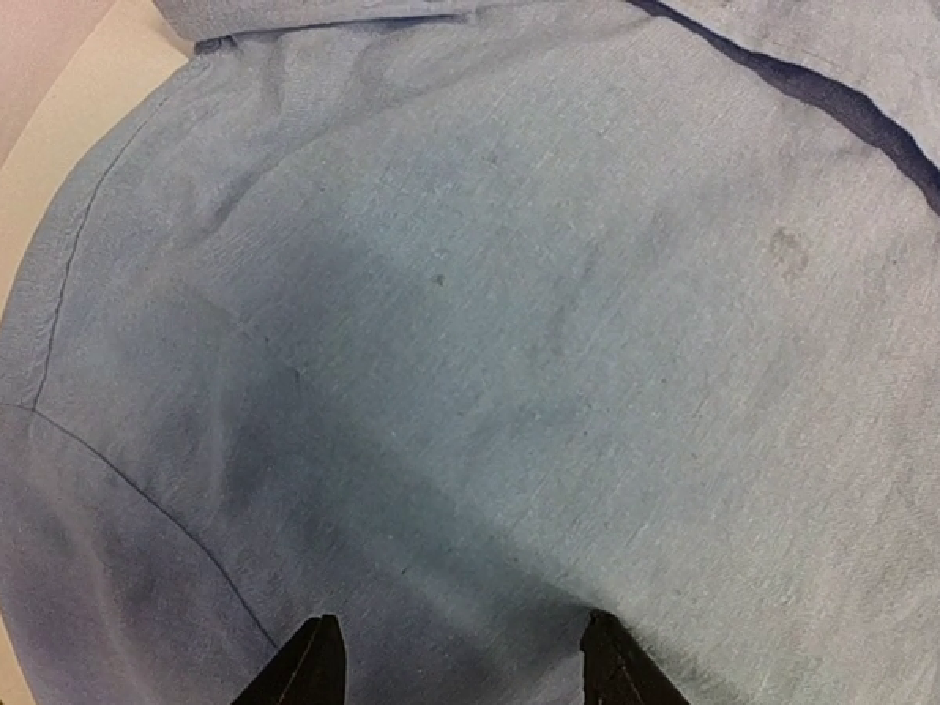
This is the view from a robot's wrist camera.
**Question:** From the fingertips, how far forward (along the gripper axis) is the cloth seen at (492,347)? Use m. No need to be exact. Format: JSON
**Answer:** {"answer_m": 0.04}

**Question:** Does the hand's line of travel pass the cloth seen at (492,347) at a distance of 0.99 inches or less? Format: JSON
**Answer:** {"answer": false}

